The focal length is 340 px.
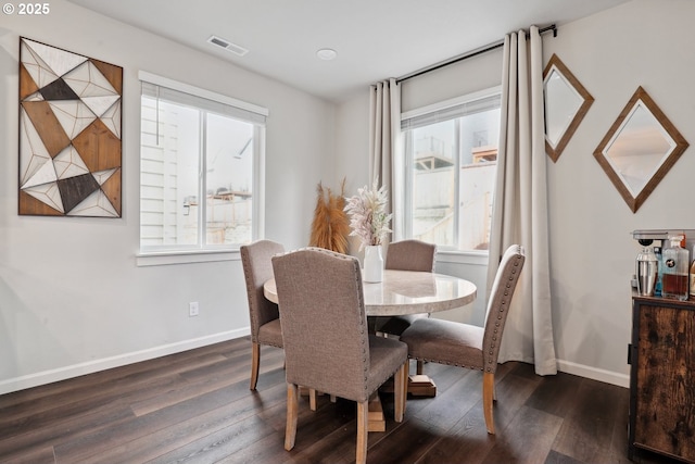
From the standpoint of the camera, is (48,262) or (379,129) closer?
(48,262)

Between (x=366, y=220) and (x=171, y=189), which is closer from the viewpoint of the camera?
(x=366, y=220)

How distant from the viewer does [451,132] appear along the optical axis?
3.38 metres

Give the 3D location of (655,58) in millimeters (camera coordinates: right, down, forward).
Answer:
(2075, -1171, 2273)

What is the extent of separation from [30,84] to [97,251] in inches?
47.7

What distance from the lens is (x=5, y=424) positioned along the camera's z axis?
187 cm

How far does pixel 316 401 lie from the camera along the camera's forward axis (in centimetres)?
214

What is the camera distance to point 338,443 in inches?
67.4

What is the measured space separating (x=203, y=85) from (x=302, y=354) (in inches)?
108

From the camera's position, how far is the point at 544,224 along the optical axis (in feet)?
8.63

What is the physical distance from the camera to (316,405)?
82.4 inches

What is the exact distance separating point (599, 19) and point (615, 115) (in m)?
0.74

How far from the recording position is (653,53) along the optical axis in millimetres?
2281

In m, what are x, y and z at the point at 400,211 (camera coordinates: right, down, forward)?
(0.57, -0.22, 3.62)

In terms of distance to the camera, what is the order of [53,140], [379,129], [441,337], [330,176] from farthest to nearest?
[330,176]
[379,129]
[53,140]
[441,337]

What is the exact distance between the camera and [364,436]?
4.91 ft

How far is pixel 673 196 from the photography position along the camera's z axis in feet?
7.27

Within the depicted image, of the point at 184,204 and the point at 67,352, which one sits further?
the point at 184,204

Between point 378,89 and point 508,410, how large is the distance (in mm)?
3214

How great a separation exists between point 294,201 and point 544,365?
113 inches

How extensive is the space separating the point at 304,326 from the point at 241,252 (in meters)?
0.93

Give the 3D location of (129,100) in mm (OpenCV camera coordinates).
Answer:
(-1754, -1058, 2717)

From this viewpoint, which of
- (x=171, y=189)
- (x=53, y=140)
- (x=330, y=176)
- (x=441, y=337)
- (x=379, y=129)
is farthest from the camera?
(x=330, y=176)
